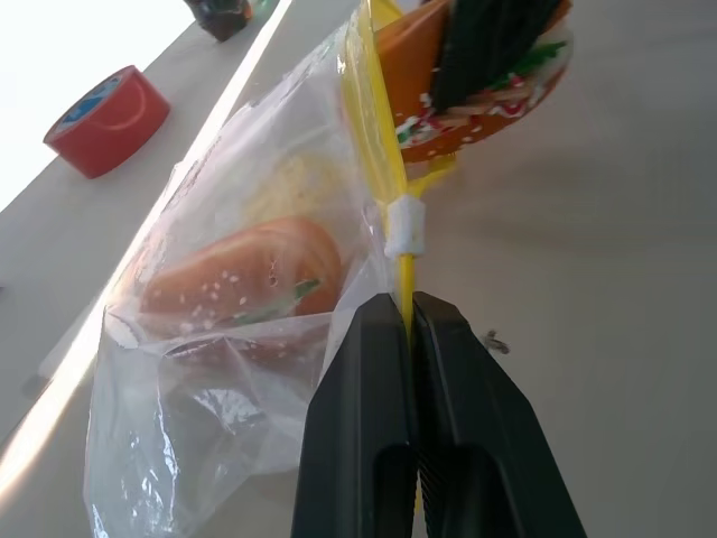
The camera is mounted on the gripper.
How much farther than the surface at [543, 438] is the surface at [62, 359] from the camera? In inches, please. A rough figure will do. Return JSON.
=> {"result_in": 8}
What's the camera depth reading for the surface at [304, 267]? In inches, please. A rough figure will do. Return JSON.
=> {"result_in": 6}
What's the distance between the surface at [62, 359] and the surface at [543, 438]? In inches, please. A rough figure will do. Return JSON.
=> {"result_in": 11}
Need depth of the surface at [47, 392] from the camera. In inches, please. A rough figure will do. Return JSON.
=> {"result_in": 9}
Based on this photo, what's the distance between the surface at [421, 233] and the surface at [304, 267]? In inches, please. A rough figure will do. Return JSON.
=> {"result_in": 2}
Has the surface at [421, 233] got more than 9 inches of space between it and the camera? Return JSON.
=> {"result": false}
What depth does the camera see the surface at [483, 57] at? In inches, please. A rough figure will do. Return JSON.
=> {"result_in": 5}
What's the range from the camera to the surface at [412, 47]? In inches, please. A rough figure will do. Return JSON.
=> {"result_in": 5}
